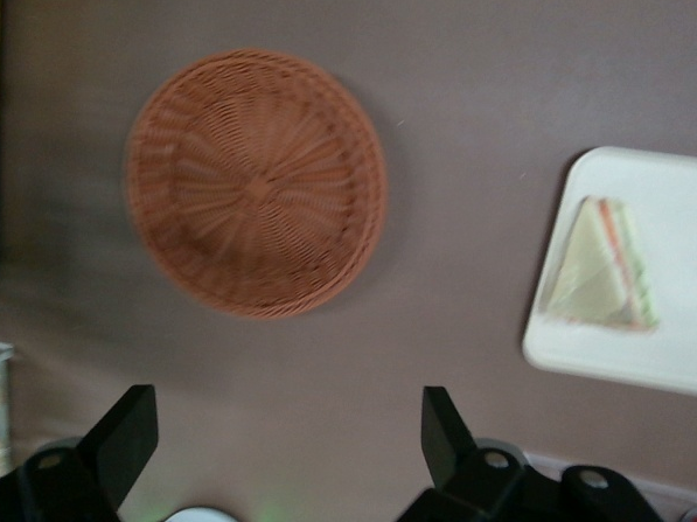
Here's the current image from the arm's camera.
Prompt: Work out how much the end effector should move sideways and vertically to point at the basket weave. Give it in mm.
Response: left: 66 and up: 80

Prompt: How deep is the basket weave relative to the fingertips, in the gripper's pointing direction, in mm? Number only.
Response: 383

